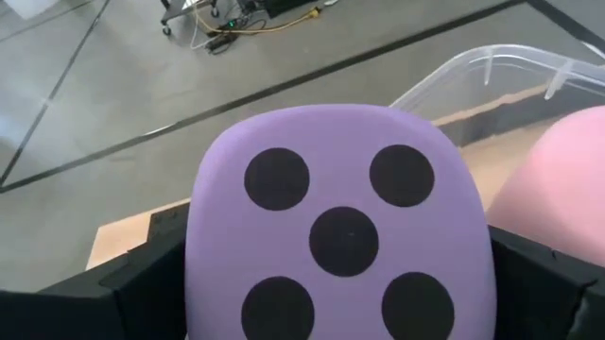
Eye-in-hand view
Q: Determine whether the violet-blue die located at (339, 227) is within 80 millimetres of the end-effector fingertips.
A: Yes
